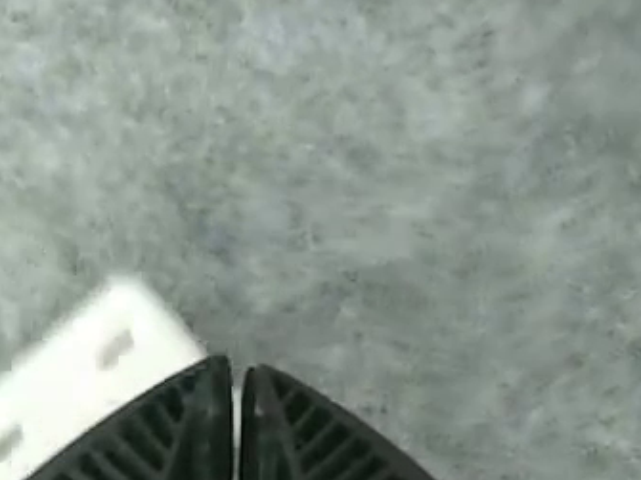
- Quick one: depth of point x=163, y=10? Answer in mm.
- 157mm
- What is the distance between the camera and point x=379, y=245? Answer in mm.
- 158mm
- how far away is point x=309, y=236 from point x=121, y=31
Answer in mm.
- 50mm
- Could you work out the distance between point x=110, y=205 and point x=268, y=230? Answer in mm.
- 29mm
